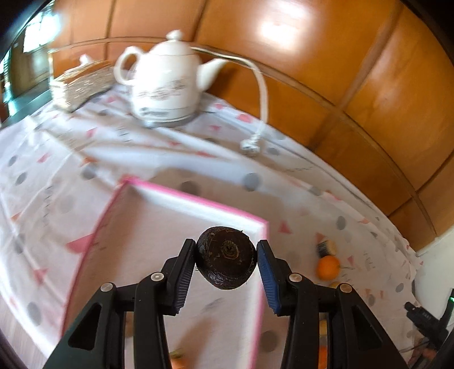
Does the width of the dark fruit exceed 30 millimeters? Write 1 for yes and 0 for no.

1

